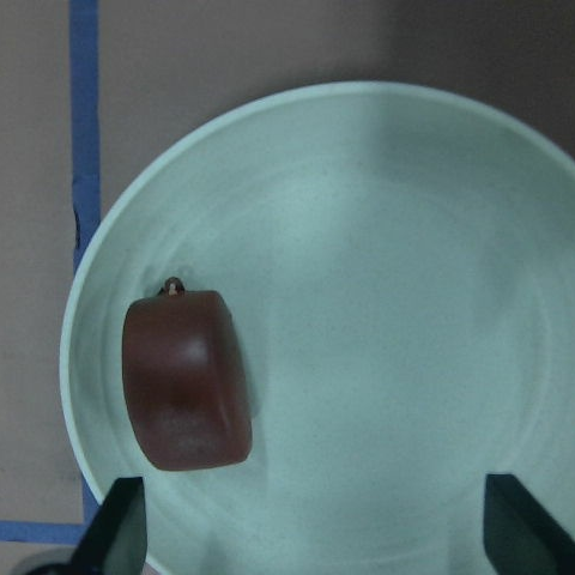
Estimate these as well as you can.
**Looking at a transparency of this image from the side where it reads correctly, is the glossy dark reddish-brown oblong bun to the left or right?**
left

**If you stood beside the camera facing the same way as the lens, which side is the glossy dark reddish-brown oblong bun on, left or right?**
left

